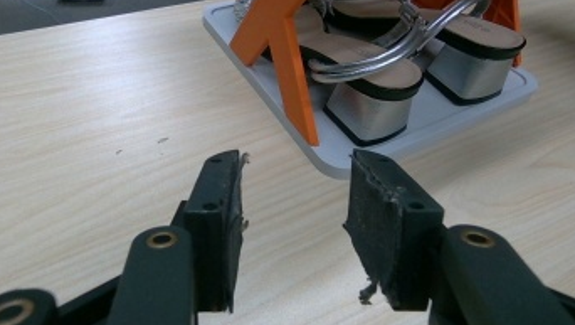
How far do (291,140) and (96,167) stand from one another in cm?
14.6

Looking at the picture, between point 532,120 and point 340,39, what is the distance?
0.183m

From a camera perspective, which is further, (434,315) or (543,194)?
(543,194)

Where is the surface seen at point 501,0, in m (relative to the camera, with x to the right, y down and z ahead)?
(0.195, -0.148, 0.339)

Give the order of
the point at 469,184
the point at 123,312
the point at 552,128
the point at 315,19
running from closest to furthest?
the point at 123,312
the point at 469,184
the point at 552,128
the point at 315,19

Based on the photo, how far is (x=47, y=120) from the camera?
0.279 m

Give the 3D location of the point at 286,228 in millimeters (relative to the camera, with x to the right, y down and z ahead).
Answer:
(-1, 43, 239)

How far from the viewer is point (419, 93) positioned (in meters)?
0.321

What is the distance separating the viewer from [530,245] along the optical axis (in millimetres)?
248

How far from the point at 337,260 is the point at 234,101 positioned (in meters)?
0.159

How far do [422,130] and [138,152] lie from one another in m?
0.220

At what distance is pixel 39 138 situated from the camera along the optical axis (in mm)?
266

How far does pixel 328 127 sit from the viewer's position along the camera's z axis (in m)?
0.286

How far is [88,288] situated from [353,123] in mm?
203

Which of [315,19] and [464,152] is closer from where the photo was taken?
[464,152]

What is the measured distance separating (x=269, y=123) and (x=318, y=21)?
13.7cm

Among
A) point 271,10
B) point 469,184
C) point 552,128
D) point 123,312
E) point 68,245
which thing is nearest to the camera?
point 123,312

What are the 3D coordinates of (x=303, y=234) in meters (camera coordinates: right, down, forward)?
(0.010, 0.047, 0.238)

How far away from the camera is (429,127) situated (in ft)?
0.968

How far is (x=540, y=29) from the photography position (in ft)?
1.399

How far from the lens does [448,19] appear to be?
0.924 ft

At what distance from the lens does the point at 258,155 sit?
0.276 metres

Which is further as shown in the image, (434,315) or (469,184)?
(469,184)
